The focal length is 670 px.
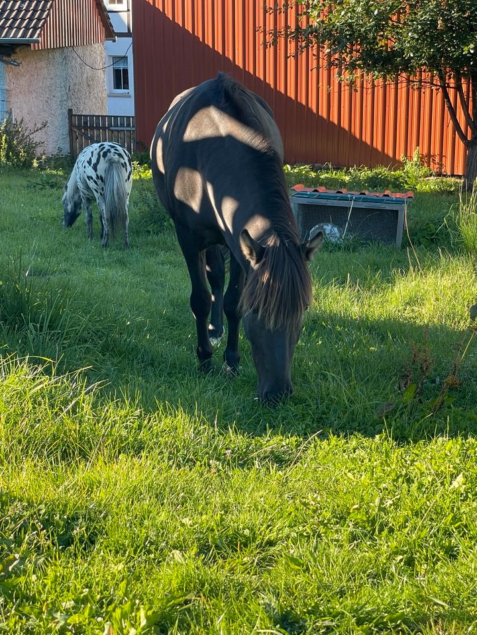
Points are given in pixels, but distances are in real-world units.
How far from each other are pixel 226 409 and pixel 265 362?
453 millimetres

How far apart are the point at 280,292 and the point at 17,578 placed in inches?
71.5

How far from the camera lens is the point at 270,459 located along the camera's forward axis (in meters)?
3.48

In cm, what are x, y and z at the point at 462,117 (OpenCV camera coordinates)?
(484, -434, 1455)

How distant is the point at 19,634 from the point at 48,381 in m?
1.63

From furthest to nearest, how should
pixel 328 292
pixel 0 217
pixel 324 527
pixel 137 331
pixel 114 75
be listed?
pixel 114 75
pixel 0 217
pixel 328 292
pixel 137 331
pixel 324 527

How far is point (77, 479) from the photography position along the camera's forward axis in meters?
3.05

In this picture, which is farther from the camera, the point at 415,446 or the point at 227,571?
the point at 415,446

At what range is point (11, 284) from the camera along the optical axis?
15.5ft

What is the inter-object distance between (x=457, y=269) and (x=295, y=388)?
10.4 feet

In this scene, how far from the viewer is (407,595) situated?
2.45 meters

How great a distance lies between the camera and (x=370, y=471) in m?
3.27

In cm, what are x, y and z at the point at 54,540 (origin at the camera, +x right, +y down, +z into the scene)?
(-74, 90, 270)

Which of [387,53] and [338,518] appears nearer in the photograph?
[338,518]

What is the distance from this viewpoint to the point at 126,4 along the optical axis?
107ft

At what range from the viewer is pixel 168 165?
5266 mm

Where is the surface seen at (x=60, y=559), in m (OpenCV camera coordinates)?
(-0.69, 0.94, 2.59)

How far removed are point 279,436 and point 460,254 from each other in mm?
4544

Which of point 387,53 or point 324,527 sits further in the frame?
point 387,53

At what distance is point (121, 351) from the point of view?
479 cm

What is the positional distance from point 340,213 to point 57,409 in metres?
5.97

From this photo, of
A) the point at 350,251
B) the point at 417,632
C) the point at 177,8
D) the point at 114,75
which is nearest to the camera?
the point at 417,632

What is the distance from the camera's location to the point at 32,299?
15.6ft
